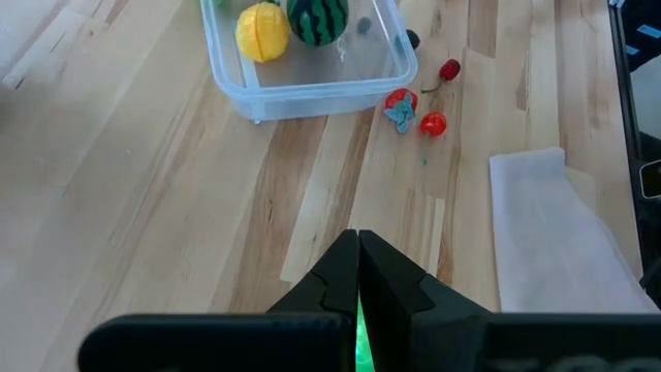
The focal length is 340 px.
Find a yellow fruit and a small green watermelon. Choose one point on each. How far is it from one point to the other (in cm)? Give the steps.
Yellow fruit: pixel (262, 26), depth ≈ 30.5 cm
Small green watermelon: pixel (317, 17), depth ≈ 29.3 cm
Offset in the image plane ≈ 5.1 cm
Depth offset = 30.5 - 29.3 = 1.2 cm
Distance = √(offset in the image plane² + depth offset²) = √(5.1² + 1.2²) = 5.2 cm
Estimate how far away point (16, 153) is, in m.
0.251
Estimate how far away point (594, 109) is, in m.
0.417
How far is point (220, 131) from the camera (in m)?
0.293
